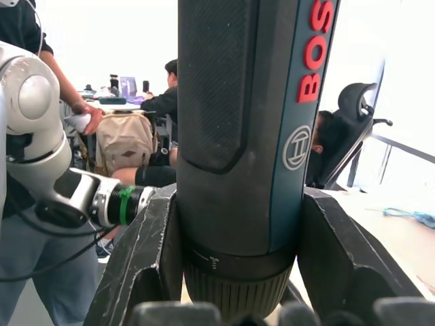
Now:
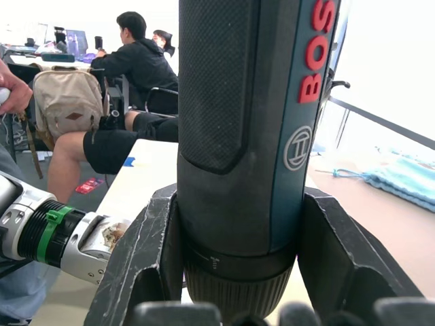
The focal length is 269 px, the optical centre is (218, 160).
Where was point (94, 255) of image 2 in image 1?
hidden
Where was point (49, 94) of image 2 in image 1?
[109, 135]
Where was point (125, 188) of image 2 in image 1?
hidden
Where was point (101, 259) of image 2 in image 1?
hidden
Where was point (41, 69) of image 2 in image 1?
[103, 113]
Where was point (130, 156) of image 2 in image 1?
hidden
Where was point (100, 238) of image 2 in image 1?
hidden
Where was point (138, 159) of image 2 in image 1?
hidden
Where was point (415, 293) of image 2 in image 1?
on the gripper
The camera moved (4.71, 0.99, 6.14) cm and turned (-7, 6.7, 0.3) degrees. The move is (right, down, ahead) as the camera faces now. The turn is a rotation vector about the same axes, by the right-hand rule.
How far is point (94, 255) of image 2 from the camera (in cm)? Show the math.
In image 1: hidden, so can't triangulate
Estimated depth ~ 23.4 cm
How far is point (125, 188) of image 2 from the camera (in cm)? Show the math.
In image 1: hidden, so can't triangulate
Estimated depth ~ 43.5 cm
